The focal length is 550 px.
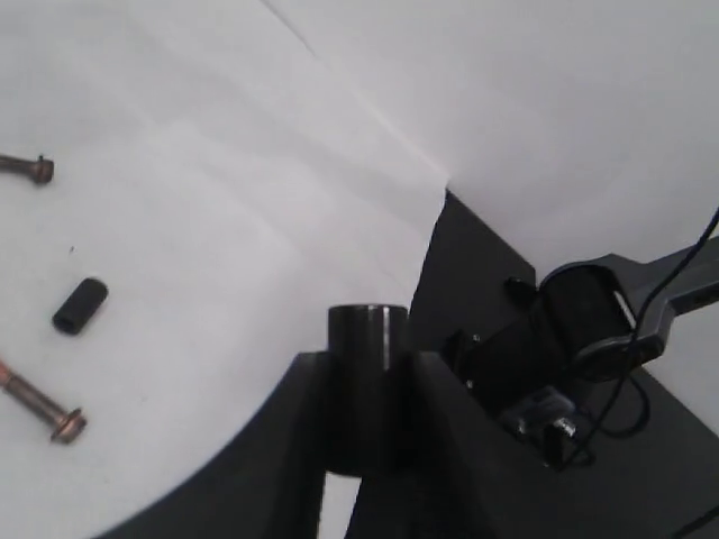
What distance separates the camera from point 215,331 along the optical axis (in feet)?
1.276

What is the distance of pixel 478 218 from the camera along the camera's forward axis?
0.795 meters

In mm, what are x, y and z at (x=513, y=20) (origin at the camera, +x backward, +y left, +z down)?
(-660, -181, -265)

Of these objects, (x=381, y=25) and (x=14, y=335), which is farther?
(x=381, y=25)

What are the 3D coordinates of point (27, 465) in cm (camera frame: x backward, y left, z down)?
(-27.3, 16.2, 10.7)

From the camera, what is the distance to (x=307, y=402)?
3.65 inches

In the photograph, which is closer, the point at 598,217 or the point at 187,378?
the point at 187,378

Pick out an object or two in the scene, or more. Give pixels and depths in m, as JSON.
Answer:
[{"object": "held sleeve", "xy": [364, 338], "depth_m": 0.112}]

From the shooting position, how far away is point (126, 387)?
12.84 inches

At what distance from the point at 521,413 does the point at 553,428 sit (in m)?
0.048

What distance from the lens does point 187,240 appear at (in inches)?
16.66

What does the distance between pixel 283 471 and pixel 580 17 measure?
0.681 m

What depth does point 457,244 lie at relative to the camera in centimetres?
70.2

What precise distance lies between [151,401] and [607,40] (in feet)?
1.977

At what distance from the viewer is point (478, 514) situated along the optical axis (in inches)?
2.46

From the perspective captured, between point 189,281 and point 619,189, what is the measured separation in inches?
22.25

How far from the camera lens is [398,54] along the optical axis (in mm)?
731

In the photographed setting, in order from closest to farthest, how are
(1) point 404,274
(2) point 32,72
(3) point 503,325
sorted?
(2) point 32,72, (1) point 404,274, (3) point 503,325
